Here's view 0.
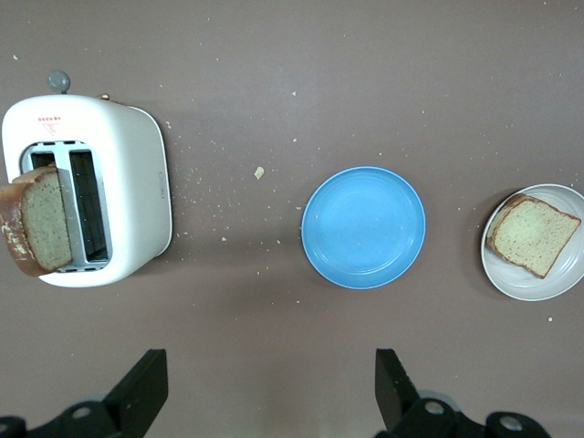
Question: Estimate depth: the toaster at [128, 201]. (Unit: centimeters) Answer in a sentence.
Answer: In this image, the depth of the toaster at [128, 201] is roughly 41.4 cm.

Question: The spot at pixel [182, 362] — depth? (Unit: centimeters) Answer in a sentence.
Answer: The spot at pixel [182, 362] has a depth from the camera of 61.6 cm.

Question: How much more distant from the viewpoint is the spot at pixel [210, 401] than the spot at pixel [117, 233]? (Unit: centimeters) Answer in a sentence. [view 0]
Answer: Seen from the camera, the spot at pixel [210, 401] lies further off than the spot at pixel [117, 233] by about 22.3 cm.

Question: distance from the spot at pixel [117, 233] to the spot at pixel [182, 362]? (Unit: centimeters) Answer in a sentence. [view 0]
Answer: The spot at pixel [117, 233] and the spot at pixel [182, 362] sit about 31.2 cm from each other.

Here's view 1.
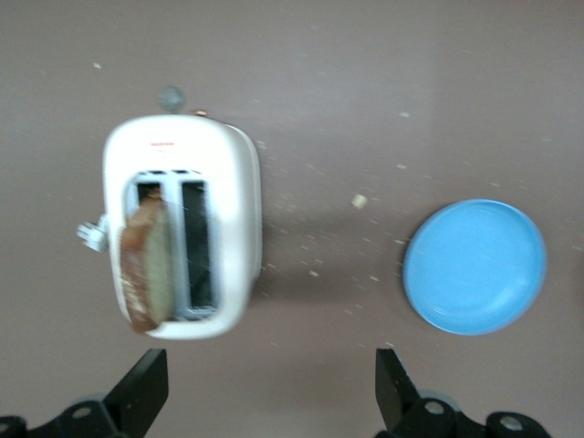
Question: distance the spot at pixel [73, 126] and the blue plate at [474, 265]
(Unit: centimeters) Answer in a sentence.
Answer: The actual distance between the spot at pixel [73, 126] and the blue plate at [474, 265] is close to 59.7 cm.

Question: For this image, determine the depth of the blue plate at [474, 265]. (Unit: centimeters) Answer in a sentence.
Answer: In this image, the depth of the blue plate at [474, 265] is roughly 51.8 cm.

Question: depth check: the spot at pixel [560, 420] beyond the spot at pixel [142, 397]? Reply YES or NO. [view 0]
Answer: YES

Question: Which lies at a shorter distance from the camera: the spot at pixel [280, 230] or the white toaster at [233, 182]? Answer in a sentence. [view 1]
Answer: Between the spot at pixel [280, 230] and the white toaster at [233, 182], the one that comes first in depth is the white toaster at [233, 182].

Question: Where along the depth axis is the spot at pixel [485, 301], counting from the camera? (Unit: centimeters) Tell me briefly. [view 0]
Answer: The spot at pixel [485, 301] sits 61.9 cm from the camera.

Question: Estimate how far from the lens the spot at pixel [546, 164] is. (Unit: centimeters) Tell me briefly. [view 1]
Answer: The depth of the spot at pixel [546, 164] is 49.8 cm.

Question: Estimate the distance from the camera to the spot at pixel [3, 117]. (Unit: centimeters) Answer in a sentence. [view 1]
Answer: The camera depth at the spot at pixel [3, 117] is 46.9 cm.

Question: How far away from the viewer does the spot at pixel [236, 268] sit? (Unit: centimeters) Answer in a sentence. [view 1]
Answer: The spot at pixel [236, 268] appears at a camera distance of 35.2 cm.

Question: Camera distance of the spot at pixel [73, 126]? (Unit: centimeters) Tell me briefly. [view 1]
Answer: The spot at pixel [73, 126] sits 47.3 cm from the camera.

